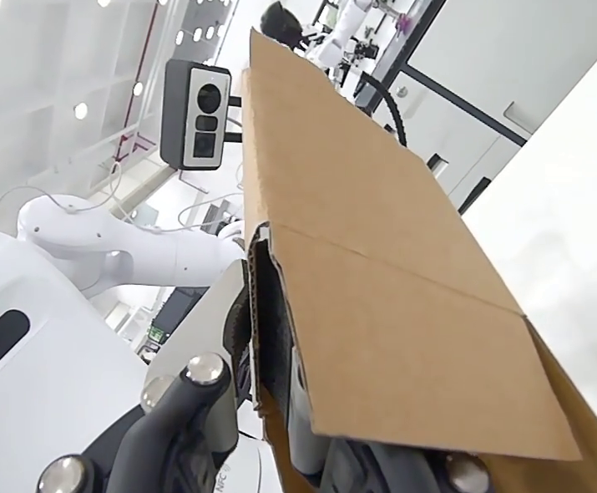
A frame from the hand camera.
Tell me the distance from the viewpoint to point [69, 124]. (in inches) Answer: I'd say 215.3 in.
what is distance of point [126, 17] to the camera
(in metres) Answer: Close to 5.584 m.
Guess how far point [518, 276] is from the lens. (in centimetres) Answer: Somewhere near 49.1 cm.
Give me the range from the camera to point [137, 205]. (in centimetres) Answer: That's 627.2 cm.
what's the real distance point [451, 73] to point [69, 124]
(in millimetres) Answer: roughly 5931 mm
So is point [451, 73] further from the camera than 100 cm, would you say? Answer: nope
